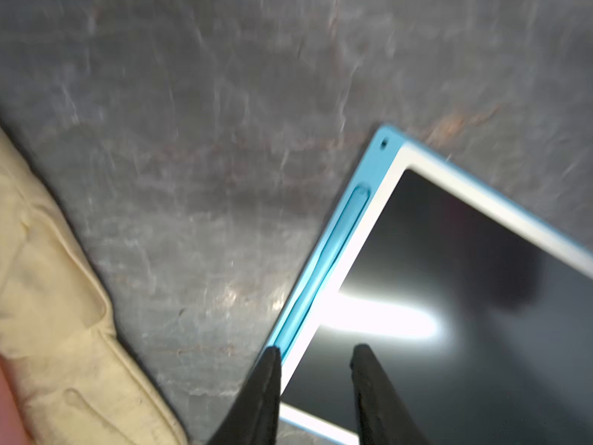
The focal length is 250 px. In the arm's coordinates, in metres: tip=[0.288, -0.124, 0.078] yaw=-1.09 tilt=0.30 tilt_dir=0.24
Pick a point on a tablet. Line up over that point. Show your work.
Tablet: pixel (515, 336)
Where the gripper would land: (301, 282)
Error right in the image ~ 0.145 m
Error up in the image ~ -0.040 m
Image right, in the arm's axes = (cos(yaw), sin(yaw)) = (cos(-1.09), sin(-1.09)) = (0.462, -0.887)
Image up, in the arm's axes = (-sin(yaw), cos(yaw)) = (0.887, 0.462)
Move = error right * image right + error up * image up = 0.145 * (0.462, -0.887) + (-0.040) * (0.887, 0.462) = (0.032, -0.147) m
New position = tip + move = (0.288, -0.124) + (0.032, -0.147) = (0.320, -0.271) m
Length of the move = sqrt(0.032**2 + (-0.147)**2) = 0.150 m
Lined up already (within 0.02 m)? 0.150 >= 0.02, so no
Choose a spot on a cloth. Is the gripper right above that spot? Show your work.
Cloth: pixel (86, 397)
Where the gripper would land: (301, 282)
Error right in the image ~ -0.137 m
Error up in the image ~ -0.068 m
Image right, in the arm's axes = (cos(yaw), sin(yaw)) = (cos(-1.09), sin(-1.09)) = (0.462, -0.887)
Image up, in the arm's axes = (-sin(yaw), cos(yaw)) = (0.887, 0.462)
Move = error right * image right + error up * image up = -0.137 * (0.462, -0.887) + (-0.068) * (0.887, 0.462) = (-0.124, 0.090) m
New position = tip + move = (0.288, -0.124) + (-0.124, 0.090) = (0.164, -0.034) m
Length of the move = sqrt((-0.124)**2 + 0.090**2) = 0.153 m
Lined up (within 0.02 m)? 0.153 >= 0.02, so no
